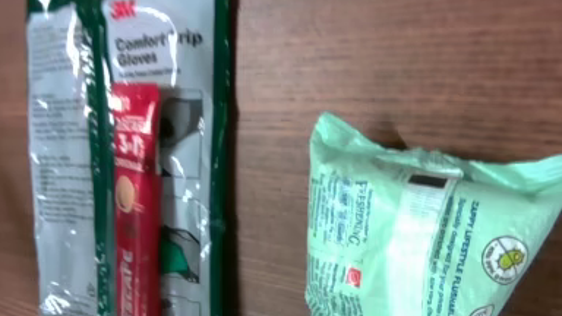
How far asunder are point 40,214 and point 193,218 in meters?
0.11

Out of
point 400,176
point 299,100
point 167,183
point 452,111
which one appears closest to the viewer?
point 400,176

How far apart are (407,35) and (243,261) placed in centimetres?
11.6

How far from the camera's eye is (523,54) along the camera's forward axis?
15.2 cm

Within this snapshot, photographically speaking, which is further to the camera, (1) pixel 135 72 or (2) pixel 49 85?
(2) pixel 49 85

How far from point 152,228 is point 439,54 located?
0.14 metres

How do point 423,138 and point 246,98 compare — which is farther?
point 246,98

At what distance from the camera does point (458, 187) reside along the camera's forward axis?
0.13 m

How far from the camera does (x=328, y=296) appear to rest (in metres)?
0.15

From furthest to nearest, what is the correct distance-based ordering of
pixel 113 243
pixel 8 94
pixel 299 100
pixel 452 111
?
pixel 8 94, pixel 113 243, pixel 299 100, pixel 452 111

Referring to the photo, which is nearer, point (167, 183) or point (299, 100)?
point (299, 100)

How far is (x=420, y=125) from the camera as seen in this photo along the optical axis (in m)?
0.17

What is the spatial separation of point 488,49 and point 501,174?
4.5 centimetres

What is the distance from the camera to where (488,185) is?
0.438 feet

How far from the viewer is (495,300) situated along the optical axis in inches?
4.95

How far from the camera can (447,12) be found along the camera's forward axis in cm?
16.3

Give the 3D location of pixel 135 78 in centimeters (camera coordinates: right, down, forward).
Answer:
(-6.8, -3.7, 22.5)

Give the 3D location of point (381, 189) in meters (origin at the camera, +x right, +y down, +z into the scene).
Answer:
(0.030, 0.010, 0.142)

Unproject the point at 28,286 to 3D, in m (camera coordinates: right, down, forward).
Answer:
(-0.166, 0.084, 0.304)

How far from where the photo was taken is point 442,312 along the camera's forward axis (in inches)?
5.15

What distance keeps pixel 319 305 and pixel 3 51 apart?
0.849ft

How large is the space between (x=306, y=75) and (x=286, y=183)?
1.76 inches

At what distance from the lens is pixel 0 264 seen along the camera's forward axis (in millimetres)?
319
